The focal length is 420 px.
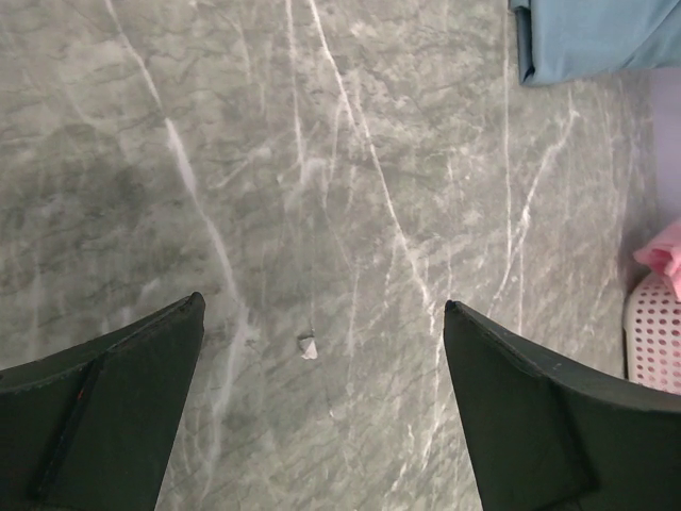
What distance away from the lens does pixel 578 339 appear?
0.419 m

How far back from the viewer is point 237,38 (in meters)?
0.189

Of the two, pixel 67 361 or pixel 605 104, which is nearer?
pixel 67 361

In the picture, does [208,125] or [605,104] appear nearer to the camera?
[208,125]

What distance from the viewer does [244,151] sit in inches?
7.56

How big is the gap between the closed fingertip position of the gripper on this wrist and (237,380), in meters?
0.070

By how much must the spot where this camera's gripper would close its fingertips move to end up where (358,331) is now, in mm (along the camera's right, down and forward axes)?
(17, 24, 87)

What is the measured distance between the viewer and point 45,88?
0.475 feet

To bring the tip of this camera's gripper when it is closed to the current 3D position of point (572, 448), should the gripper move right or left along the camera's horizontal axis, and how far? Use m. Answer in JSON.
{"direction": "right", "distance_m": 0.044}

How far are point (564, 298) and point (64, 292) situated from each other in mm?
404

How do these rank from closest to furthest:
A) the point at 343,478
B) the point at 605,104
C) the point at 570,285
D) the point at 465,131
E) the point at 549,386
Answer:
the point at 549,386
the point at 343,478
the point at 465,131
the point at 570,285
the point at 605,104

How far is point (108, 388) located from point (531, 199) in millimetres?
351

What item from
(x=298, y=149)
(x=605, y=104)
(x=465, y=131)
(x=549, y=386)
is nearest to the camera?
(x=549, y=386)

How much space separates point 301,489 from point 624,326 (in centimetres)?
46.0

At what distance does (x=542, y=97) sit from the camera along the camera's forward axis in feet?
1.200

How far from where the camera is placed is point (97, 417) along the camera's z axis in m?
0.086

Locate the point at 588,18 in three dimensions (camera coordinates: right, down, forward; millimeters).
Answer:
(198, -190, 326)

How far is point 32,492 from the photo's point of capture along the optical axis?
0.071m

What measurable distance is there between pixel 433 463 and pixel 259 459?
13.7 centimetres

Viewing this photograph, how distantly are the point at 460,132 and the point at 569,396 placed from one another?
0.254 metres

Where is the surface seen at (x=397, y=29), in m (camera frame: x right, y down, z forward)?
(0.036, -0.139, 0.252)

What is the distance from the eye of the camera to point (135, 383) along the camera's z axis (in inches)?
3.96

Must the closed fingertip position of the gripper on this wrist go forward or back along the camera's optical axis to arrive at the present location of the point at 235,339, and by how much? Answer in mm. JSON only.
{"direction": "forward", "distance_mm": 41}

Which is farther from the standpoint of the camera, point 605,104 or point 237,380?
point 605,104

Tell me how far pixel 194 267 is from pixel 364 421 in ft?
0.438

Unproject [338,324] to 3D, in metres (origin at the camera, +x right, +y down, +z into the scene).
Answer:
(0.000, 0.036, 0.227)

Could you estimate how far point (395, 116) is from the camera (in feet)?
0.826
